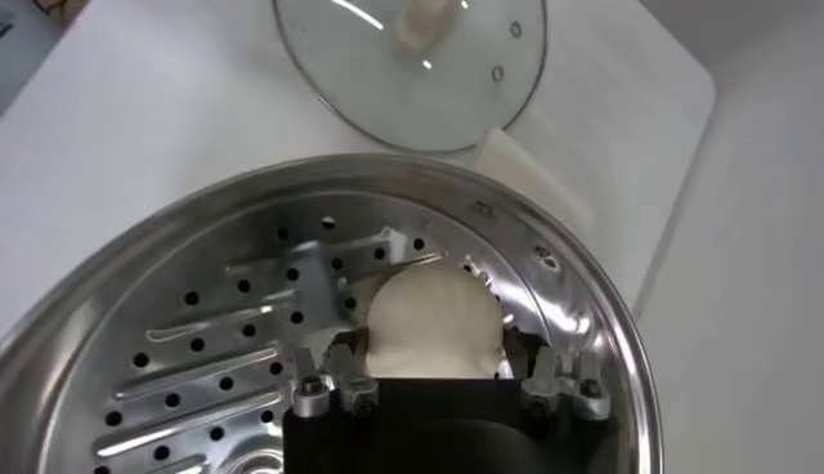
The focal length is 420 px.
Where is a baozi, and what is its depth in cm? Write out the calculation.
Pixel: (431, 325)
Opposite edges: (367, 319), (502, 319)
Size in the image = 502 - 367 = 135 px
True size ≈ 7.4 cm
Depth = focal length * true size / size in the image = 420 * 7.4 / 135 = 23.0 cm
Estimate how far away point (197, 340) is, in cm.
20.8
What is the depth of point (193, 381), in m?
0.206
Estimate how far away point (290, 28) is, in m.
0.363
